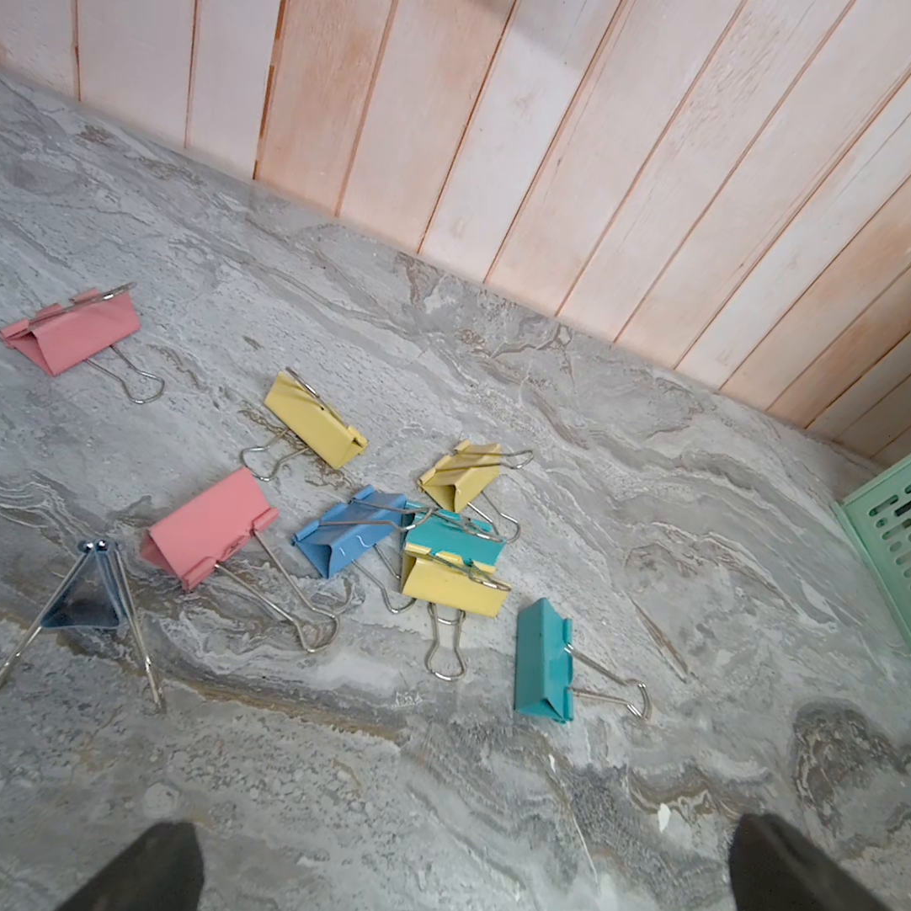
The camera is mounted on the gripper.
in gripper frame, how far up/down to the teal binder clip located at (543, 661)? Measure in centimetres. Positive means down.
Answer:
8.4
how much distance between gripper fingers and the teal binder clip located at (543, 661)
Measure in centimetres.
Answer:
16.7
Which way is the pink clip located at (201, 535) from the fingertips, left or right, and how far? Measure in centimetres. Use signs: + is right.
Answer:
-10.4
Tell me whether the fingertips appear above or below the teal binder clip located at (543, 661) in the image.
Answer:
below
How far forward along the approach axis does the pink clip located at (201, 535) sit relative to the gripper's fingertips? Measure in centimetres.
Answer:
13.4
